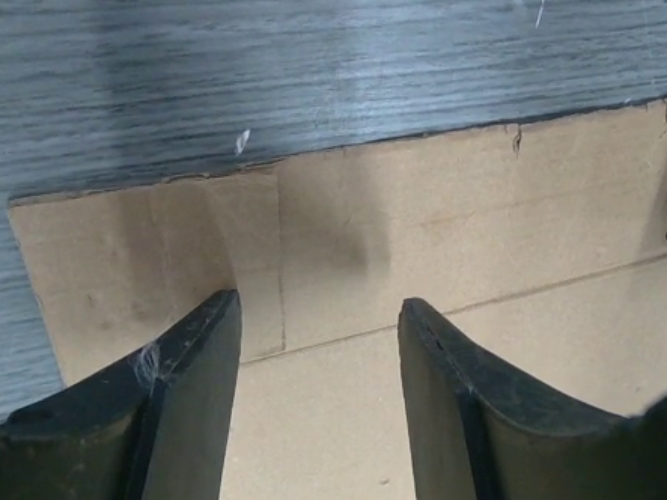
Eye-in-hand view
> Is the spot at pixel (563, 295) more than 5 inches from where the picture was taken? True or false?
true
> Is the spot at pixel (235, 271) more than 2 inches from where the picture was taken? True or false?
true
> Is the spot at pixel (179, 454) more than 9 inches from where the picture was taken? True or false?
false
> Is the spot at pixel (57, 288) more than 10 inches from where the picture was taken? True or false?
false
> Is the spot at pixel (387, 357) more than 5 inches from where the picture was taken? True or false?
true
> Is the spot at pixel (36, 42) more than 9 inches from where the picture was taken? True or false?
false
